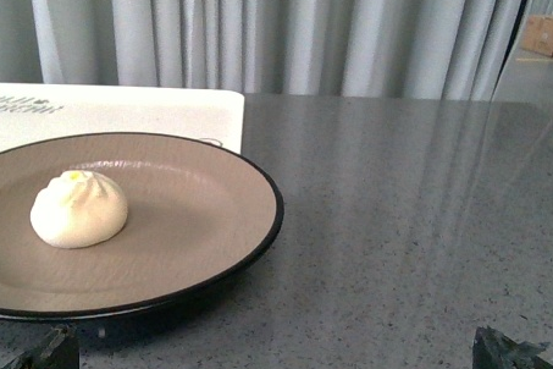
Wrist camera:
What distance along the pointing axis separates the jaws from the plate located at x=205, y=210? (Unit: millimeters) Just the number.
224
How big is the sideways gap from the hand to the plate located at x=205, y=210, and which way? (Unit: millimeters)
left by 23
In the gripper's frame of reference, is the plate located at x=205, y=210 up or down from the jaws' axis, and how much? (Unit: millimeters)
down by 87
